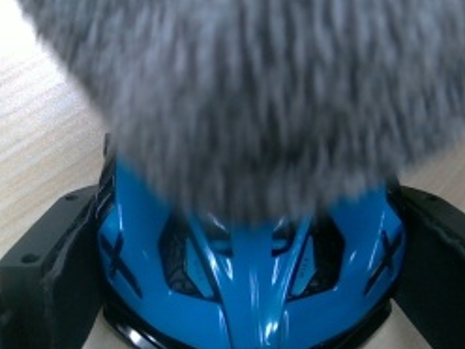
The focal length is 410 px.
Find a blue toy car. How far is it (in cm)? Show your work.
Position in the image: (239, 299)
Edges: (101, 262), (390, 293)
Apparent span = √((390 − 101)² + (293 − 262)²) = 291 px
Physical span ≈ 5.5 cm
Distance = focal length × physical span ÷ apparent span = 410 × 5.5 ÷ 291 = 7.7 cm
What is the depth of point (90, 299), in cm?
7.8
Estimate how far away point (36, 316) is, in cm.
6.2
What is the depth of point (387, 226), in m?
0.077
